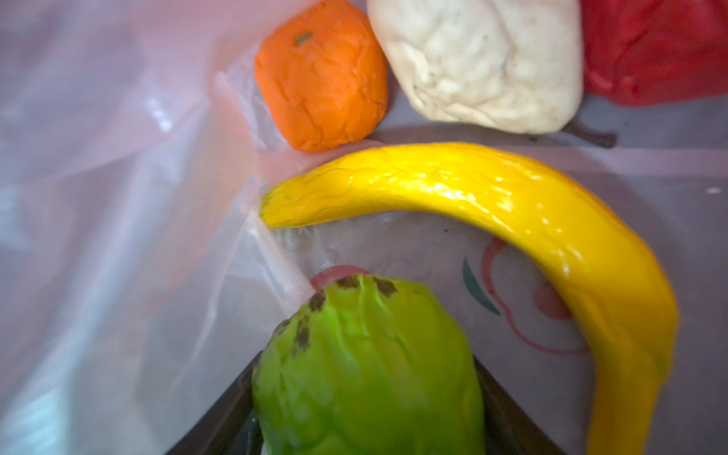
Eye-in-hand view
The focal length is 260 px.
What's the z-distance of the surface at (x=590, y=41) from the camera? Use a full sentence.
The z-distance from the camera to the surface at (x=590, y=41) is 8.4 centimetres.
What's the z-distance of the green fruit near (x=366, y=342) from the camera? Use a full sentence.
The z-distance from the camera to the green fruit near (x=366, y=342) is 7.0 centimetres.
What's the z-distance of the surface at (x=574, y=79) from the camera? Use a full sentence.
The z-distance from the camera to the surface at (x=574, y=79) is 8.3 centimetres.
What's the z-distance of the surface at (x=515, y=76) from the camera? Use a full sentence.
The z-distance from the camera to the surface at (x=515, y=76) is 8.6 centimetres.
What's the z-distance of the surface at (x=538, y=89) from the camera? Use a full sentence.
The z-distance from the camera to the surface at (x=538, y=89) is 8.6 centimetres.
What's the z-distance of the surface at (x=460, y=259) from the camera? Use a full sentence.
The z-distance from the camera to the surface at (x=460, y=259) is 11.6 centimetres.
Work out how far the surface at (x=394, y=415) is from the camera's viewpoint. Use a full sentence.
The depth of the surface at (x=394, y=415) is 6.4 centimetres.
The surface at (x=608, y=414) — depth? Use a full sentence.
The depth of the surface at (x=608, y=414) is 8.1 centimetres.
